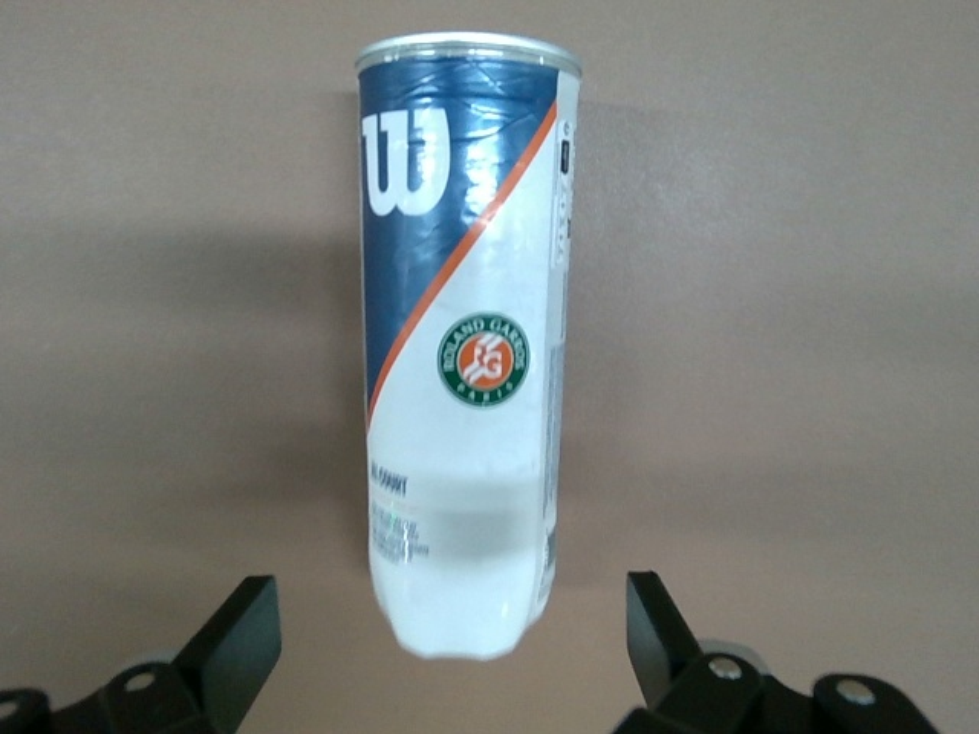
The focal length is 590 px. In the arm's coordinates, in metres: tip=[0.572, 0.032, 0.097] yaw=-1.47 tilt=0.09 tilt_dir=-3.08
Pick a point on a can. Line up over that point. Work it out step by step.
Can: at (467, 113)
Where the gripper would land: (460, 522)
Error right in the picture ≈ 0.004 m
Error up in the picture ≈ 0.128 m
Picture right, in the arm's axes = (cos(yaw), sin(yaw)) = (cos(-1.47), sin(-1.47)) = (0.101, -0.995)
Picture up, in the arm's axes = (-sin(yaw), cos(yaw)) = (0.995, 0.101)
Move = error right × picture right + error up × picture up = 0.004 × (0.101, -0.995) + 0.128 × (0.995, 0.101) = (0.128, 0.009) m
Goal = tip + move = (0.572, 0.032) + (0.128, 0.009) = (0.700, 0.041) m
Length of the move = √(0.128² + 0.009²) = 0.128 m
Lined up before the move (within 0.02 m)? 0.128 ≥ 0.02, so no
